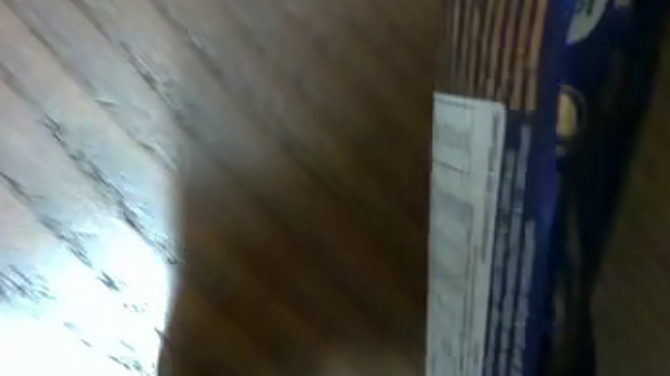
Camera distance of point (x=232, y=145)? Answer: The range from the camera to point (x=232, y=145) is 9 cm.
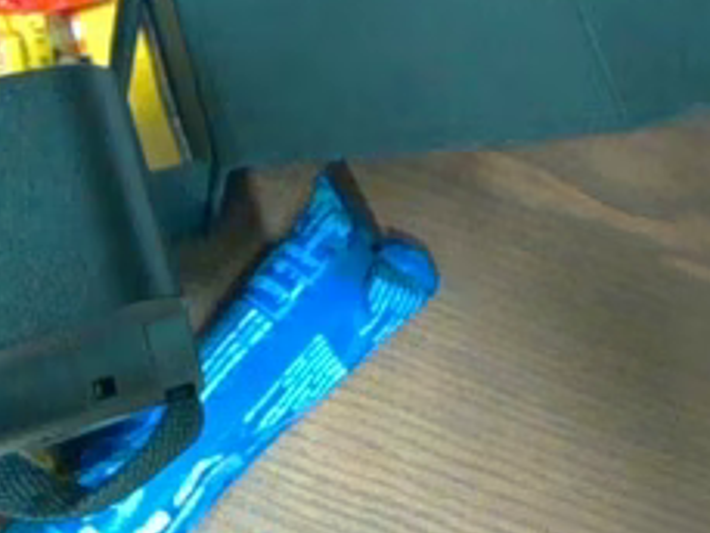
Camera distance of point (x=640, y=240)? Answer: The range from the camera to point (x=640, y=240) is 39 cm.
